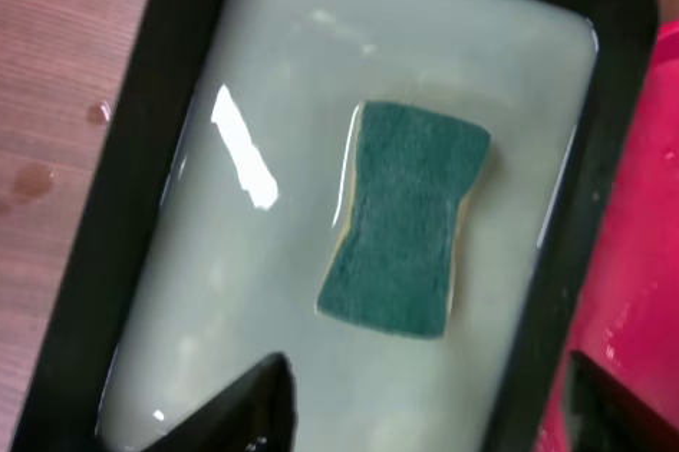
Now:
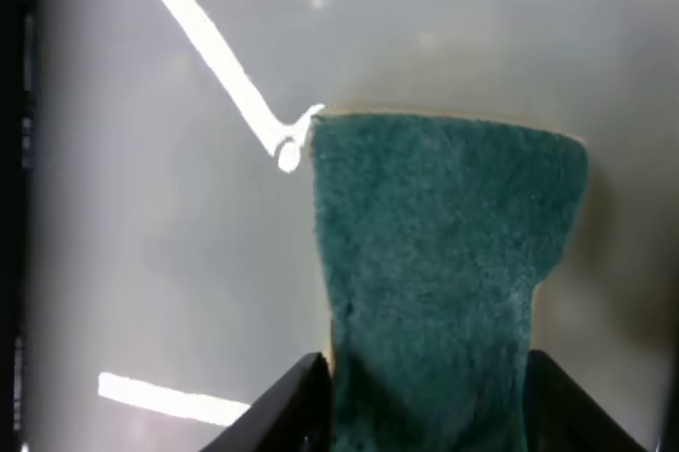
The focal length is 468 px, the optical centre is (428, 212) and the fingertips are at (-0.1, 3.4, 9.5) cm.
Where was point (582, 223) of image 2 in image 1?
[485, 171]
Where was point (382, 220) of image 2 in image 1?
[390, 153]
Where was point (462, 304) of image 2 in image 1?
[423, 200]
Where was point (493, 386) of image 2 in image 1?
[432, 248]
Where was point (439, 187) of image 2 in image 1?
[419, 140]
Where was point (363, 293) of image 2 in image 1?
[373, 192]
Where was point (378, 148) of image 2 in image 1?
[394, 119]
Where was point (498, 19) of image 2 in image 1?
[458, 65]
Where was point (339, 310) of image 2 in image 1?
[359, 201]
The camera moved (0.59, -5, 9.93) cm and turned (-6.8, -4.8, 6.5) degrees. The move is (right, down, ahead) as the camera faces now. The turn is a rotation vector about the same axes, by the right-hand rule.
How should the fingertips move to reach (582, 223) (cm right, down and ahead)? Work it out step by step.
Match in image 1: (485, 171)
Lens distortion: small
With the camera's turn undone = (485, 171) rotated by (6.8, 4.8, -6.5) degrees = (518, 105)
Disparity in y = 105 - 223 = -118 px
Pixels from centre = 105 - 212 = -107 px
Depth = (focal length · move down - pixels from centre · move ahead) / disparity = (468 · (-5) - (-107) · 9.93) / (-118) = (-2340 - (-1062.51)) / (-118) = -1277.49 / (-118) = 10.8 cm
Right of the camera = (x - centre x) · depth / focal length = (582 - 428) · 10.8 / 468 = 3.6 cm
Down from the camera = (y - centre y) · depth / focal length = (223 - 212) · 10.8 / 468 = 0.3 cm
Offset = (right, down, depth) - fingertips = (3.6, 0.3, 10.8) - (-0.1, 3.4, 9.5) = (3.7, -3.1, 1.3) cm
Between the fingers? no
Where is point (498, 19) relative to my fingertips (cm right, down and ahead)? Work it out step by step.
Match in image 1: (458, 65)
Lens distortion: small, but the shift is too small to rely on once the turn is undone
Depth ≈ 11.0 cm
Right of the camera = (x - centre x) · depth / focal length = (498 - 428) · 11.0 / 468 = 1.6 cm
Down from the camera = (y - centre y) · depth / focal length = (19 - 212) · 11.0 / 468 = -4.5 cm
Offset = (right, down, depth) - fingertips = (1.6, -4.5, 11.0) - (-0.1, 3.4, 9.5) = (1.7, -7.9, 1.5) cm
Between the fingers? no
